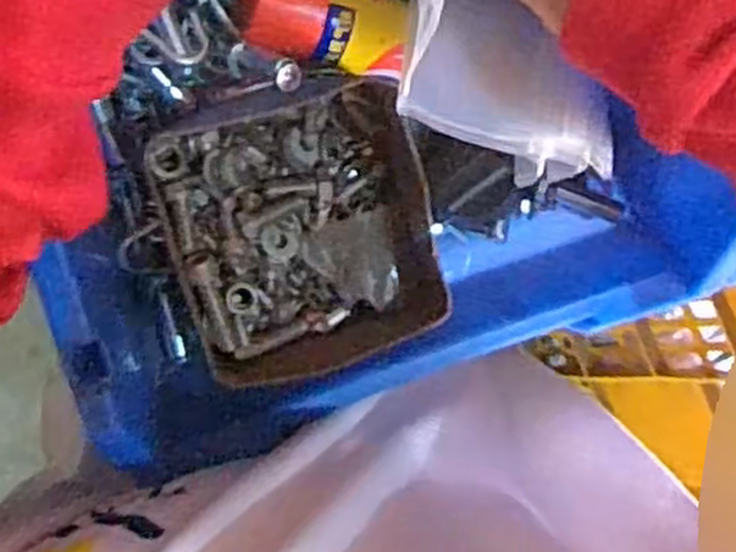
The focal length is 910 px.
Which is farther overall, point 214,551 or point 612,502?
point 612,502

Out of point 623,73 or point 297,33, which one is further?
point 297,33

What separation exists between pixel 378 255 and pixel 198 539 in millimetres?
159

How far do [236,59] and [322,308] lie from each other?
12.2cm

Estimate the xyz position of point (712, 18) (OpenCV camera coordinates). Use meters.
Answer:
(0.113, -0.085, 0.304)

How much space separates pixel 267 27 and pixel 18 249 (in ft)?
0.536

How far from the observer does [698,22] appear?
30.5cm

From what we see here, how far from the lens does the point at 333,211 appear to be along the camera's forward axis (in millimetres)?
433

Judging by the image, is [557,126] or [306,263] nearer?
[557,126]

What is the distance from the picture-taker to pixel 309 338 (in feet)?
1.416

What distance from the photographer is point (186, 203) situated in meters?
0.399

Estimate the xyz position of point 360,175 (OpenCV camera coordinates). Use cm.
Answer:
(-0.4, -4.8, 43.3)

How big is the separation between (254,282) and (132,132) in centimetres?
9.9

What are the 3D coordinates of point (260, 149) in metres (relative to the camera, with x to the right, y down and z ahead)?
(-0.050, -0.059, 0.416)

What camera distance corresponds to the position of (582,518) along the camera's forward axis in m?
0.403

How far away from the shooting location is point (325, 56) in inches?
16.04

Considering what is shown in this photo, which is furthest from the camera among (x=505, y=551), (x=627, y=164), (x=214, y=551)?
(x=627, y=164)

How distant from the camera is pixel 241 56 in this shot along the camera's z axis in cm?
39.9

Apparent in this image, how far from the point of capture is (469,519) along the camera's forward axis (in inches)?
14.87

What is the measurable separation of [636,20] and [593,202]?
0.584 ft

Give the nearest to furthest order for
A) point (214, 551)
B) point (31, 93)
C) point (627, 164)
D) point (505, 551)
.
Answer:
point (31, 93) → point (214, 551) → point (505, 551) → point (627, 164)

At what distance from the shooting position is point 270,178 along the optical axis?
0.417 meters
